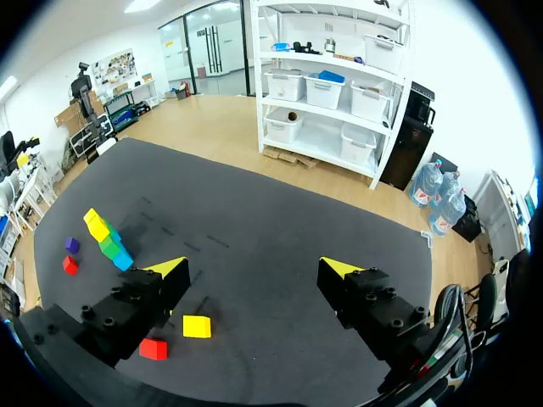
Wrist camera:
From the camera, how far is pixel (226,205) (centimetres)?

34.5 centimetres

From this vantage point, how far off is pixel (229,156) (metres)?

1.767 metres

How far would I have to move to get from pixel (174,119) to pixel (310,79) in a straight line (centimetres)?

249.0 centimetres

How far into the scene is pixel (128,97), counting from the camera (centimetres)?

280.6 centimetres

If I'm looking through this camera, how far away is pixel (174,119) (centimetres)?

265.2 centimetres

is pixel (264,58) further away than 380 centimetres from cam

no

